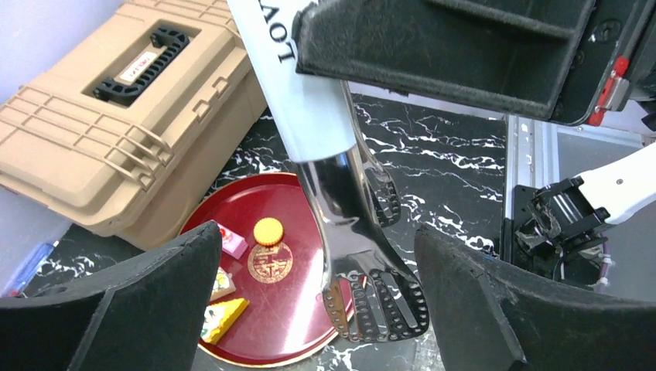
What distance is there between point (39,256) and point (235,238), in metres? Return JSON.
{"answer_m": 0.337}

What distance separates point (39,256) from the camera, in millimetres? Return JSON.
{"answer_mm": 543}

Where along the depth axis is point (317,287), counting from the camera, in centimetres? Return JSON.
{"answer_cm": 50.3}

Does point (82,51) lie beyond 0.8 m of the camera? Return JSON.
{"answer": false}

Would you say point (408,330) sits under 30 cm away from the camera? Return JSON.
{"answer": true}

